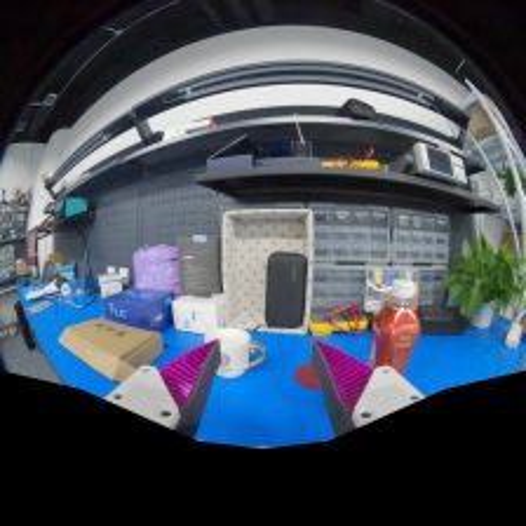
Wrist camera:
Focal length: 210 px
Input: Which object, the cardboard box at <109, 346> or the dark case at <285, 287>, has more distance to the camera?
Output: Probably the dark case.
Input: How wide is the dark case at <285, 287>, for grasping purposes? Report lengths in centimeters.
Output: About 10 cm.
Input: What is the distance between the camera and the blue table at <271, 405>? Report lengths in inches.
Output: Approximately 11 in.
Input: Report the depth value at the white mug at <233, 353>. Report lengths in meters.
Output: It's about 0.34 m away.
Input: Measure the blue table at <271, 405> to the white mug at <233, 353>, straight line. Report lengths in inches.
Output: I'd say 5 in.
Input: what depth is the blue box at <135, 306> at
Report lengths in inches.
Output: Approximately 18 in.
